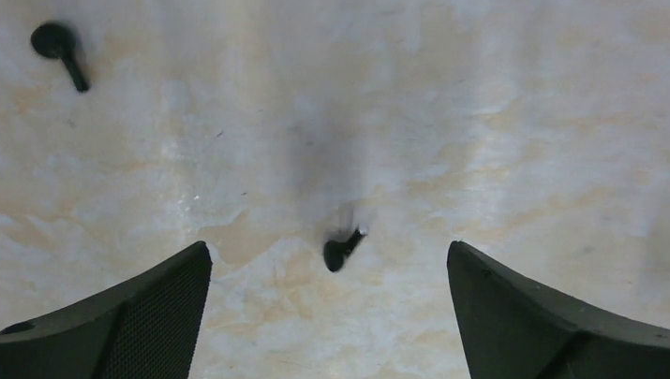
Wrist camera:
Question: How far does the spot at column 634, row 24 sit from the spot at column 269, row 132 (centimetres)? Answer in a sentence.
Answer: They're about 18.0 centimetres apart.

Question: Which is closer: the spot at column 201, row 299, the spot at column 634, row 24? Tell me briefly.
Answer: The spot at column 201, row 299, it seems.

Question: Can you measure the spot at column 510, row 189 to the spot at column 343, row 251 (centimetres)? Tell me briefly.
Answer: Straight line: 9.3 centimetres.

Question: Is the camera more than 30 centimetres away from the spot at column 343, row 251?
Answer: No

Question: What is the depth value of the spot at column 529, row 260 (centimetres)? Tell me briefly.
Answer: Depth: 22.3 centimetres.

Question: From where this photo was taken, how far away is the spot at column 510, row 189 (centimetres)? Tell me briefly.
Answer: About 21.2 centimetres.

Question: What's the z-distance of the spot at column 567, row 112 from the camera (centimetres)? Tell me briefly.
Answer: Maybe 20.2 centimetres.

